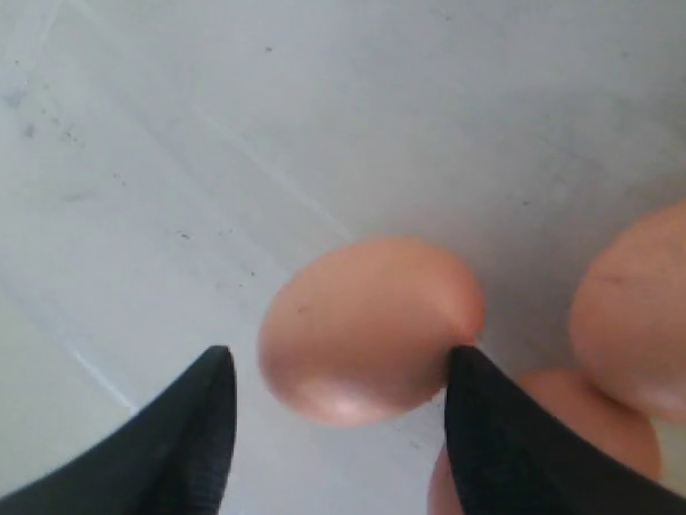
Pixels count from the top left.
**Question:** Depth check: is pixel x=364, y=237 in front of pixel x=578, y=318 from the camera's point of view? Write 1 for yes and 0 for no.
**Answer:** 0

**Question:** If you measured straight from pixel x=364, y=237 to pixel x=578, y=318 with a ruler, what would you get in m?
**Answer:** 0.069

**Question:** How far off is pixel x=597, y=473 from whoever took this picture in m?
**Answer:** 0.074

**Question:** For pixel x=480, y=374 and pixel x=401, y=495, whose distance to the camera is larger?
**Answer:** pixel x=401, y=495

**Question:** From the camera's point of view, which is nearer: pixel x=105, y=484 or pixel x=308, y=358?
**Answer:** pixel x=105, y=484

**Question:** how far away is pixel x=597, y=473 from pixel x=480, y=374
In m, please.
**Answer:** 0.031

**Question:** Please determine how far apart pixel x=401, y=495 and pixel x=105, y=484 are. In m, please.
**Answer:** 0.126

